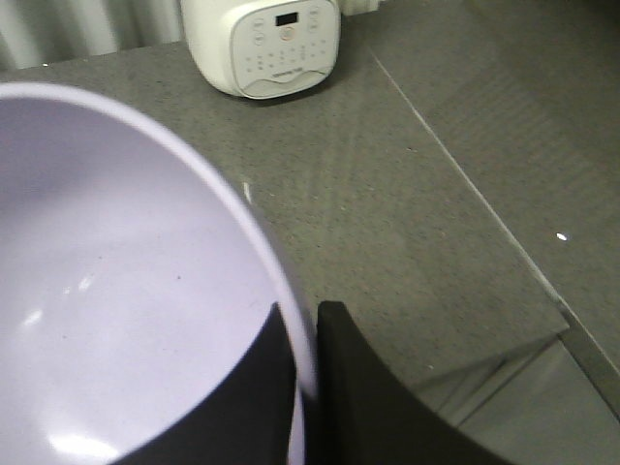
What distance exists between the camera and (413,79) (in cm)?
75.3

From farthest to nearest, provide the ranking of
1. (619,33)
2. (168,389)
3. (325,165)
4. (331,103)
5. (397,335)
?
(619,33) → (331,103) → (325,165) → (397,335) → (168,389)

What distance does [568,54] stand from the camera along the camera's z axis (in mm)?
796

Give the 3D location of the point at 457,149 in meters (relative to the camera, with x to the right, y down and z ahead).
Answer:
(0.201, -0.091, 0.656)

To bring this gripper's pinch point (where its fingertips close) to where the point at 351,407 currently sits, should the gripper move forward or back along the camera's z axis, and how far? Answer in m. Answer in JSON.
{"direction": "back", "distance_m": 0.047}

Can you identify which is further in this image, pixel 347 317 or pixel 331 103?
pixel 331 103

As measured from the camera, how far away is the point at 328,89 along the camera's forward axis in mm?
734

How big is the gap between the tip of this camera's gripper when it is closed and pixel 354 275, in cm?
40.8

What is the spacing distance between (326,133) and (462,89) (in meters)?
0.234

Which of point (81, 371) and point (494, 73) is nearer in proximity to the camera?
point (81, 371)

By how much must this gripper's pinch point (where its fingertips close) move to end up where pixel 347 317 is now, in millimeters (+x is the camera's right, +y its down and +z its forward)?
(8, -7, -12)

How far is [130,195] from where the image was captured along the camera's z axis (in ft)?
0.494

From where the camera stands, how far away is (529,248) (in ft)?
1.808

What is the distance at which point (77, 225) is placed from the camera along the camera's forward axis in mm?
158

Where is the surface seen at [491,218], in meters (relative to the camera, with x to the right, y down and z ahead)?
(0.218, 0.003, 0.580)

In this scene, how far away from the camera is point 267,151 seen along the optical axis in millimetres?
647

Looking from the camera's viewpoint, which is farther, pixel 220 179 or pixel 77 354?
pixel 77 354

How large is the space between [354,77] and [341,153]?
0.175m

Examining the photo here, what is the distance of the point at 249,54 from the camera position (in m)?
0.619

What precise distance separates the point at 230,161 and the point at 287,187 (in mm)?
89

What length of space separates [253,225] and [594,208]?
60.3 cm

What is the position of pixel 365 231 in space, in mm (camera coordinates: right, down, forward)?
(66, 17, 564)

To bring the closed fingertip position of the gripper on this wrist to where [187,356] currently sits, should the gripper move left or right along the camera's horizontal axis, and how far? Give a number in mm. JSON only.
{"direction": "left", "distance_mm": 40}

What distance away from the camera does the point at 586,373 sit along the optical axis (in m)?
0.508

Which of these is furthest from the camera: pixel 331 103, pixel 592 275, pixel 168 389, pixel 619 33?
pixel 619 33

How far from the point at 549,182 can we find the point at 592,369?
235 mm

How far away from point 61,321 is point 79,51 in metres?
0.759
